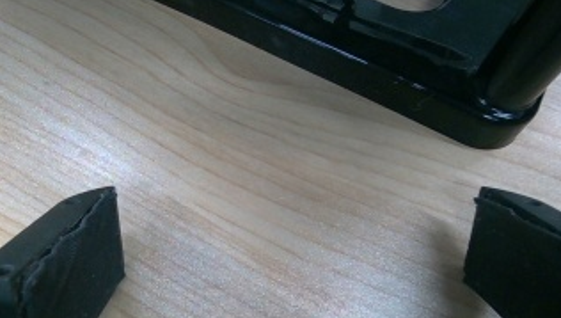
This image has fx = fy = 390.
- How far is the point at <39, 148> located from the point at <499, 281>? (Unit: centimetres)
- about 12.6 cm
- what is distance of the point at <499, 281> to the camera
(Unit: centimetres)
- about 7.9 cm
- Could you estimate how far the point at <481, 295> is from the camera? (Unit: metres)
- about 0.093 m
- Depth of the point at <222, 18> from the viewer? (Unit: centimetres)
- about 13.6 cm
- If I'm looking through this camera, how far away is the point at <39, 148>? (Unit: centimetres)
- about 11.3 cm
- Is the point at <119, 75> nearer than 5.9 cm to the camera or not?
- no
